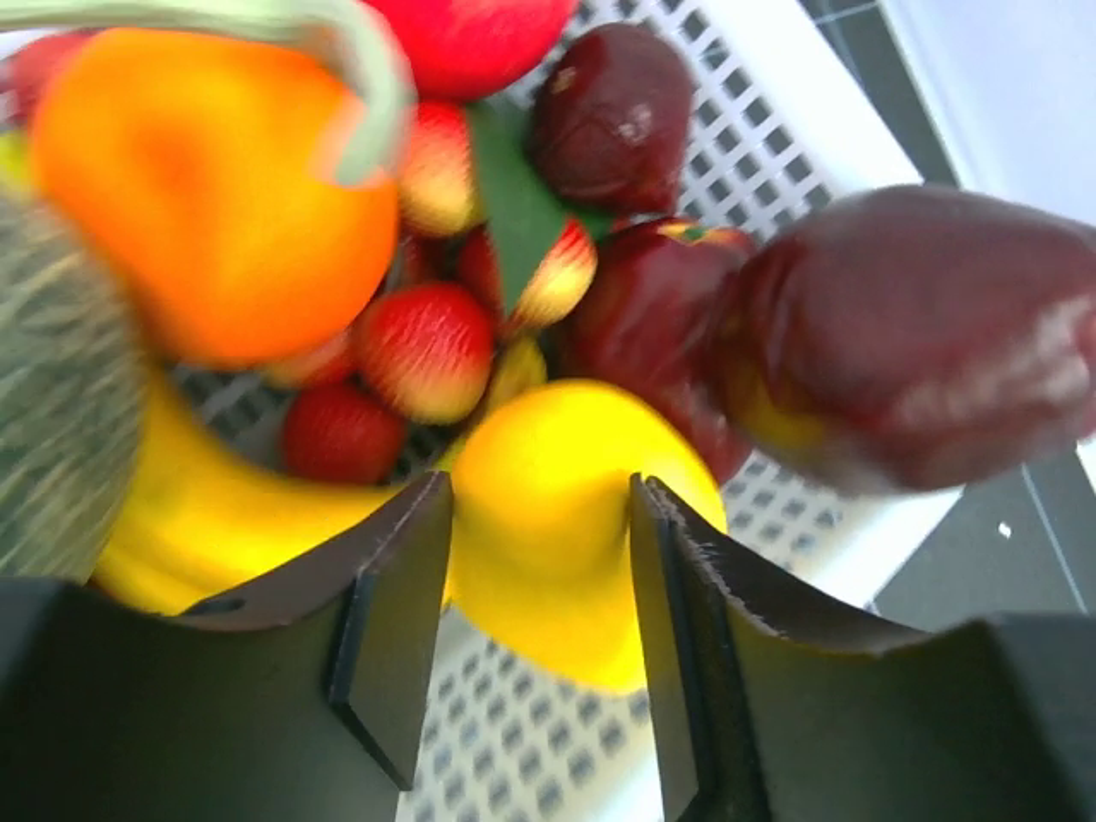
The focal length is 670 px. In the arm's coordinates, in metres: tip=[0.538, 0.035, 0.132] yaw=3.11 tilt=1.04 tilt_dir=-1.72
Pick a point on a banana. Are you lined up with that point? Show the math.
Banana: at (208, 521)
Going straight down, the gripper lands at: (538, 491)
Gap right in the image ≈ -0.076 m
Gap up in the image ≈ -0.007 m
Image right, in the arm's axes = (cos(yaw), sin(yaw)) = (cos(3.11), sin(3.11)) = (-1.000, 0.032)
Image up, in the arm's axes = (-sin(yaw), cos(yaw)) = (-0.032, -1.000)
Move = gap right × image right + gap up × image up = -0.076 × (-1.000, 0.032) + (-0.007) × (-0.032, -1.000) = (0.076, 0.005) m
New position = tip + move = (0.538, 0.035) + (0.076, 0.005) = (0.614, 0.040) m
Distance to move = √(0.076² + 0.005²) = 0.076 m
Lined up (within 0.02 m)? 0.076 ≥ 0.02, so no
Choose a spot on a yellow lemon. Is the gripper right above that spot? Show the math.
Yellow lemon: at (542, 564)
Going straight down, the gripper lands at: (538, 491)
Gap right in the image ≈ 0.002 m
Gap up in the image ≈ -0.016 m
Image right, in the arm's axes = (cos(yaw), sin(yaw)) = (cos(3.11), sin(3.11)) = (-1.000, 0.032)
Image up, in the arm's axes = (-sin(yaw), cos(yaw)) = (-0.032, -1.000)
Move = gap right × image right + gap up × image up = 0.002 × (-1.000, 0.032) + (-0.016) × (-0.032, -1.000) = (-0.001, 0.016) m
New position = tip + move = (0.538, 0.035) + (-0.001, 0.016) = (0.537, 0.051) m
Distance to move = √((-0.001)² + 0.016²) = 0.016 m
Lined up (within 0.02 m)? 0.016 < 0.02, so yes
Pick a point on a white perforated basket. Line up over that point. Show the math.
White perforated basket: at (519, 745)
Going straight down, the gripper lands at: (538, 491)
Gap right in the image ≈ 0.002 m
Gap up in the image ≈ -0.064 m
Image right, in the arm's axes = (cos(yaw), sin(yaw)) = (cos(3.11), sin(3.11)) = (-1.000, 0.032)
Image up, in the arm's axes = (-sin(yaw), cos(yaw)) = (-0.032, -1.000)
Move = gap right × image right + gap up × image up = 0.002 × (-1.000, 0.032) + (-0.064) × (-0.032, -1.000) = (0.000, 0.064) m
New position = tip + move = (0.538, 0.035) + (0.000, 0.064) = (0.538, 0.099) m
Distance to move = √(0.000² + 0.064²) = 0.064 m
Lined up before moving (within 0.02 m)? 0.064 ≥ 0.02, so no
